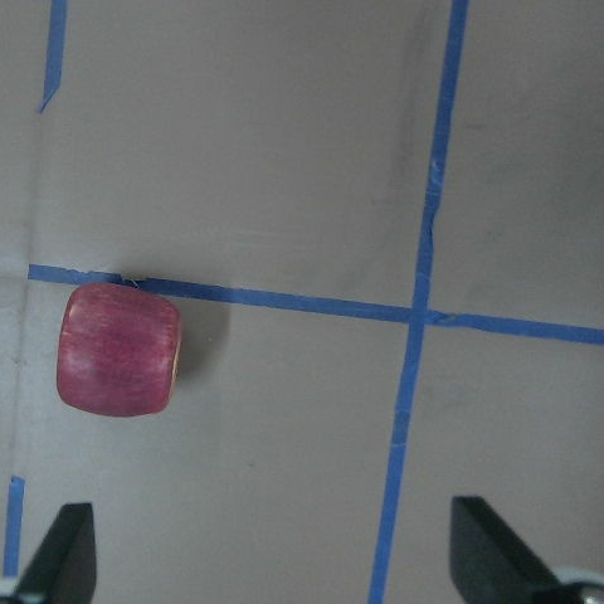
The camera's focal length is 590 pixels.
> Let's figure out how wide the apple is. (in cm) Just the number.
6.5
